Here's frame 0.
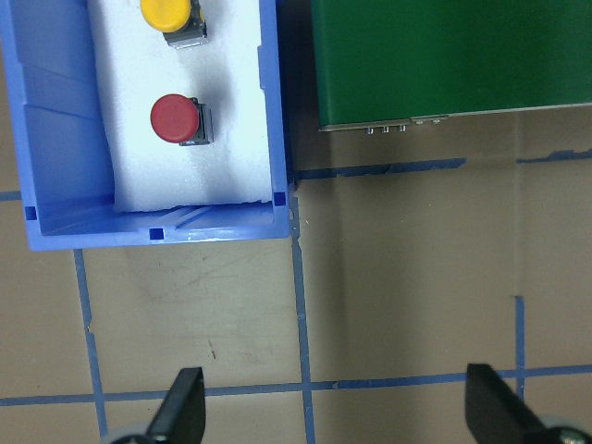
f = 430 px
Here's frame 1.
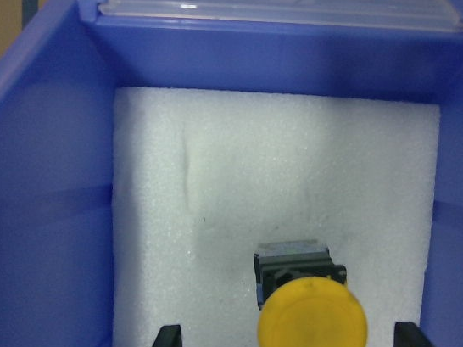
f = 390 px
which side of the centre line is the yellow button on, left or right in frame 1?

right

